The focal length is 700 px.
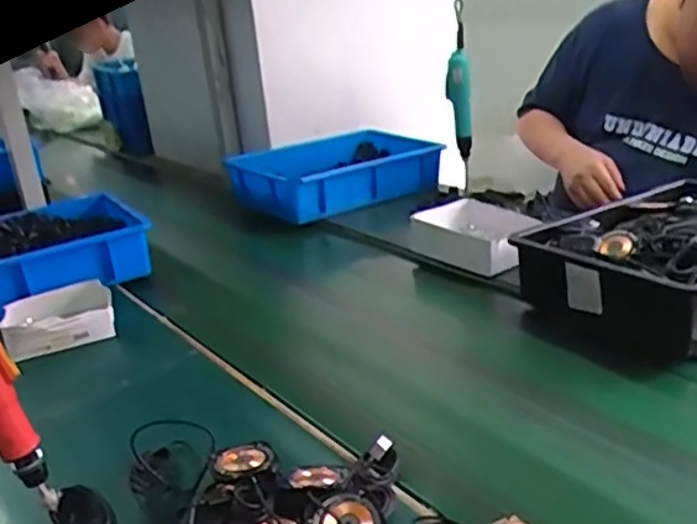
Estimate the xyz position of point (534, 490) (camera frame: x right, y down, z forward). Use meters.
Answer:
(0.169, 0.207, 0.639)

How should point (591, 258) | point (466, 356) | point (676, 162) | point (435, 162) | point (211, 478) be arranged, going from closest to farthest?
point (211, 478), point (591, 258), point (466, 356), point (676, 162), point (435, 162)

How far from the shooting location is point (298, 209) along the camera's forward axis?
131.6 centimetres

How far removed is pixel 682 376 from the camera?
0.794 metres

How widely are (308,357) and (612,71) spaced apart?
82.9 centimetres

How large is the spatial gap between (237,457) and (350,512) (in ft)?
0.395

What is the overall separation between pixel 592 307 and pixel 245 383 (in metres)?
0.432

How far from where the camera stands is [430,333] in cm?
121.6

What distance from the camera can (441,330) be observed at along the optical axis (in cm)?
119.8

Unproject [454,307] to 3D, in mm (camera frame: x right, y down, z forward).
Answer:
(174, 74, 1154)

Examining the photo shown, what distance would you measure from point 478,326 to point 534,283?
0.645 ft

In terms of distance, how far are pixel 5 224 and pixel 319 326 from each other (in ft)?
2.020

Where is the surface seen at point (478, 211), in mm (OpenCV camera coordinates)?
(221, -85, 1191)

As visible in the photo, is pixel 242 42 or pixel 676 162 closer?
pixel 676 162

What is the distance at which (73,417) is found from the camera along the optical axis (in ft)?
2.731

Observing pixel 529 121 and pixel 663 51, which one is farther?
pixel 529 121

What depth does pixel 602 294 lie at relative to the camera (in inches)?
33.09

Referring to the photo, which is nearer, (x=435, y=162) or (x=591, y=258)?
(x=591, y=258)

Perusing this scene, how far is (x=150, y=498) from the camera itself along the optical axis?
2.149ft

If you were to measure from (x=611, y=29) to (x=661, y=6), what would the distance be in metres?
0.105

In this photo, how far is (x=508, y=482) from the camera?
2.119ft

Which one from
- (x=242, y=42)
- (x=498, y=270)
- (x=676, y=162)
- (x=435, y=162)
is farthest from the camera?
(x=242, y=42)

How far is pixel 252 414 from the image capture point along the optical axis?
0.826 meters
